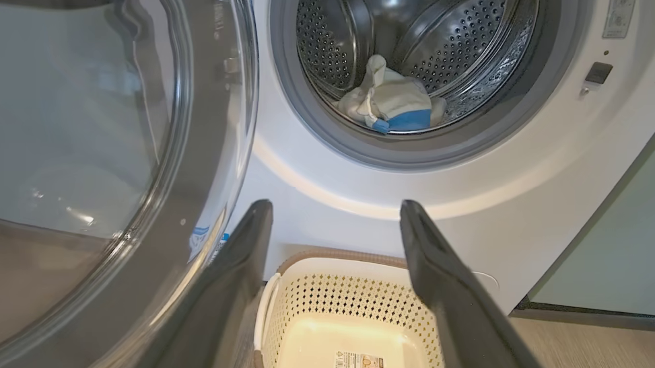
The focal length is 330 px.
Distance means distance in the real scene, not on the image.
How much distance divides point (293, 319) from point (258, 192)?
0.793 ft

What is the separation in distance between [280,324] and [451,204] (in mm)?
318

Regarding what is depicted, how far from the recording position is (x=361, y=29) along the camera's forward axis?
0.612m

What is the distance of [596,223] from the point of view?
1.462ft

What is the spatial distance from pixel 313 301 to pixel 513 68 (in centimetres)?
46.4

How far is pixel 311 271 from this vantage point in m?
0.535

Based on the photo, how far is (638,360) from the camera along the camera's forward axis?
59.2 centimetres

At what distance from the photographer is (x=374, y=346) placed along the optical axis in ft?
1.842

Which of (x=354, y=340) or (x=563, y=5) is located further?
(x=354, y=340)

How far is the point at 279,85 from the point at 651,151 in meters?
0.451

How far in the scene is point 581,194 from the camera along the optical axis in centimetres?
41.6

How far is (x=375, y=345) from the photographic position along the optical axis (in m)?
0.562

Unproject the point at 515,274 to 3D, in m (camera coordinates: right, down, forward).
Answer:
(0.303, 0.148, 0.530)

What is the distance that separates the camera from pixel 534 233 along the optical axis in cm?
46.8

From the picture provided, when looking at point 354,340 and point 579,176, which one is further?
point 354,340

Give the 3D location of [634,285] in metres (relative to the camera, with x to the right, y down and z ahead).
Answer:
(0.510, 0.171, 0.525)

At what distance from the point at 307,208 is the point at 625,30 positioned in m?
0.421

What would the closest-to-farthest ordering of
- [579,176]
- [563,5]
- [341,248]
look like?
[563,5]
[579,176]
[341,248]

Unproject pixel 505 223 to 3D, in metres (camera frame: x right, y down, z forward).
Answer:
(0.250, 0.056, 0.460)

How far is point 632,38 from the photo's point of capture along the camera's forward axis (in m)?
0.306

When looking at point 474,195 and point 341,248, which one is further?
point 341,248

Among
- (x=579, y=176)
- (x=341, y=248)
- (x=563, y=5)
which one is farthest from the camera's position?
(x=341, y=248)

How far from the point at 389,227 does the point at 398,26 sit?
1.227 feet
